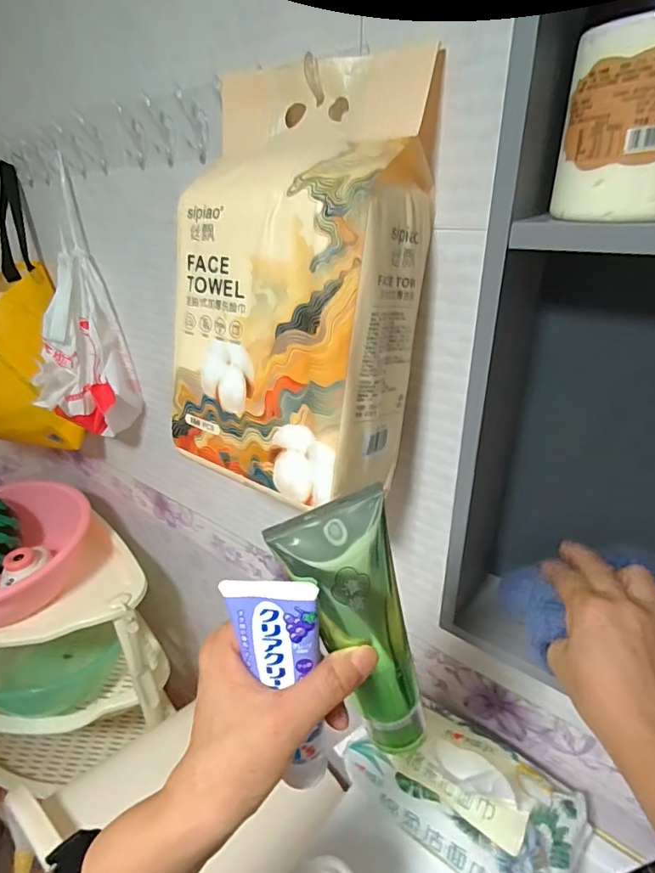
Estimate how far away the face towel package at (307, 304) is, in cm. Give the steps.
Opposite edges: (321, 58), (292, 506)
True size ≈ 38.6 cm
Size in the image = √((321 - 292)² + (506 - 58)²) = 449 px
Focal length ≈ 510 px
Depth = focal length × true size / size in the image = 510 × 38.6 / 449 = 43.8 cm
